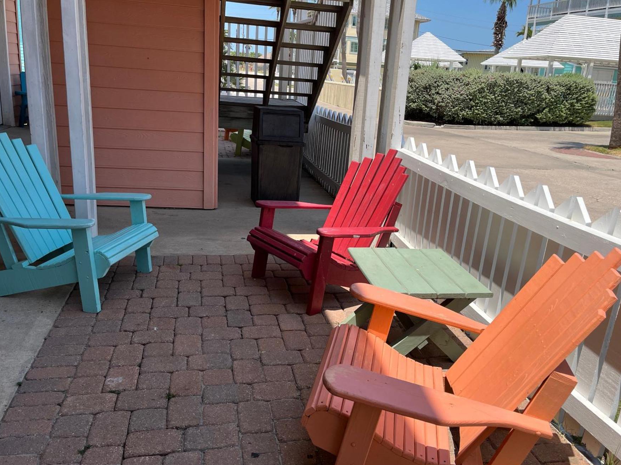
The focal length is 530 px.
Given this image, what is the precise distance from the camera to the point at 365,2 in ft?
15.5

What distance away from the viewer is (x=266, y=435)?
219 centimetres

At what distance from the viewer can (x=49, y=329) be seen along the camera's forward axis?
2928 millimetres

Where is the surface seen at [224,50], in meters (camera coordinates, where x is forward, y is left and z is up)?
(8.69, 1.40, 2.98)

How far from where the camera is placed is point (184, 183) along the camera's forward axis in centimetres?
553

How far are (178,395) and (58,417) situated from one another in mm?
481

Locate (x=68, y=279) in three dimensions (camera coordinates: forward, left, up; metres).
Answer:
(3.12, 1.40, -0.27)

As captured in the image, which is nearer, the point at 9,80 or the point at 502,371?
the point at 502,371

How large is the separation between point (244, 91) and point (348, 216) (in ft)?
15.6

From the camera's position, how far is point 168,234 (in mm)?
4677

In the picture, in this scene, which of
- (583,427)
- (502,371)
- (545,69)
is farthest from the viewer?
(545,69)

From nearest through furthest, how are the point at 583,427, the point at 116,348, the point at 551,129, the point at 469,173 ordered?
1. the point at 583,427
2. the point at 116,348
3. the point at 469,173
4. the point at 551,129

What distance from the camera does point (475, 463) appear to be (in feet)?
5.84

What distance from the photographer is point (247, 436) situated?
2175mm

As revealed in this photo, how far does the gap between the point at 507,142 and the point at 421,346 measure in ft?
42.6

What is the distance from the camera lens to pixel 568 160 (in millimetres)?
11746

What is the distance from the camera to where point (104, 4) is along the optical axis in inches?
195

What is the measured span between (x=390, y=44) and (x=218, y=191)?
9.60ft

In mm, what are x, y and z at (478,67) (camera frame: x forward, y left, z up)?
(51564, -16407, 16184)

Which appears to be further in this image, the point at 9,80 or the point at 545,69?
the point at 545,69

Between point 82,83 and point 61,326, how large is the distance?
1725mm

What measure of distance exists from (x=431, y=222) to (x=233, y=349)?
1.79 m

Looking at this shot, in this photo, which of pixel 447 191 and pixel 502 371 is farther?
pixel 447 191
